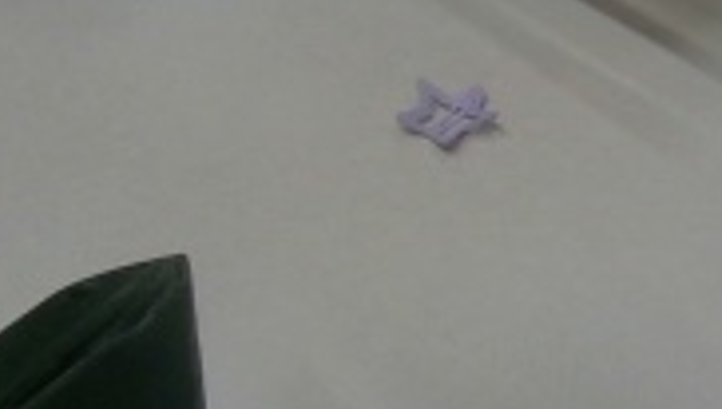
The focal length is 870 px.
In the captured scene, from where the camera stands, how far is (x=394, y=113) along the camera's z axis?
25.0 cm

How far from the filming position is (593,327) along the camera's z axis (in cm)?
18.5

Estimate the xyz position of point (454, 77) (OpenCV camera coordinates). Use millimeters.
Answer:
(29, -38, 261)

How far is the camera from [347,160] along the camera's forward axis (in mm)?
236

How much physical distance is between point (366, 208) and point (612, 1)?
12.7 centimetres

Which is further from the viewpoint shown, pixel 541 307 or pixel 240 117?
pixel 240 117

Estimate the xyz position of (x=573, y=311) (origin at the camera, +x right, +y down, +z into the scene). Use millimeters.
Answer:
(48, 24, 188)

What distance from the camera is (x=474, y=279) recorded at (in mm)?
199

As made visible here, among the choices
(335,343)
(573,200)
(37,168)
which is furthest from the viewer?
(37,168)

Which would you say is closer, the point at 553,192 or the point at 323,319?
the point at 323,319

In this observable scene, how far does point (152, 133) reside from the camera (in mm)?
253

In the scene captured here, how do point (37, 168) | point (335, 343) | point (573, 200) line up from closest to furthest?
point (335, 343)
point (573, 200)
point (37, 168)

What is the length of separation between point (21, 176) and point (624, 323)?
160 mm

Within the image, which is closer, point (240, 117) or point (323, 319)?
point (323, 319)

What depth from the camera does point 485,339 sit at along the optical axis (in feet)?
0.61

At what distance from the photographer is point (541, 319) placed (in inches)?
7.41

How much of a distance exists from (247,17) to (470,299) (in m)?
0.14

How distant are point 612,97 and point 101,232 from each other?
0.14 m

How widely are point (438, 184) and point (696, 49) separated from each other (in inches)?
4.04

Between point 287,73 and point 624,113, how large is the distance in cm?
10.1

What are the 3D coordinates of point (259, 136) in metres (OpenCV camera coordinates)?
(-0.026, -0.018, 0.247)

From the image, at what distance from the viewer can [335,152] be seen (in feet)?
0.79

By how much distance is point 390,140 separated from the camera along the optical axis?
0.24m
